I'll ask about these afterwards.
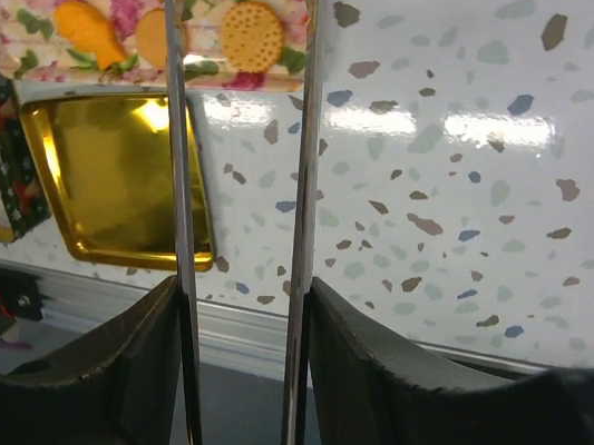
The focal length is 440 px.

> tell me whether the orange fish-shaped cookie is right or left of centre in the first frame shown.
left
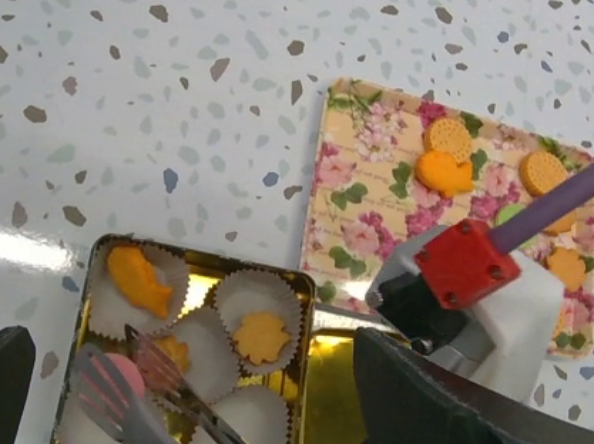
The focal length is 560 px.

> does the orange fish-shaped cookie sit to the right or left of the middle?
right
